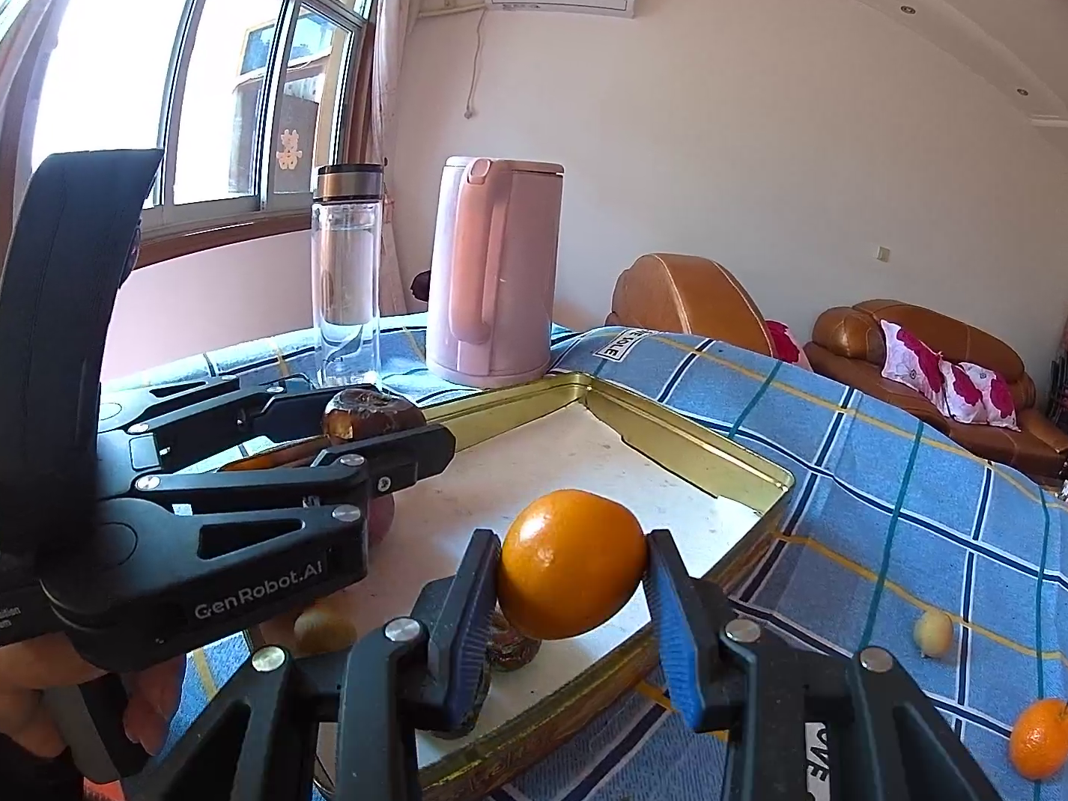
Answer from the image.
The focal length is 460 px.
Query: Teleop here, how wide is the orange at (572, 564) so I can set the jaws?
(A) 50 mm
(B) 34 mm
Result: (B) 34 mm
Query: Report the depth value at the orange at (572, 564).
(A) 262 mm
(B) 163 mm
(C) 101 mm
(D) 423 mm
Result: (C) 101 mm
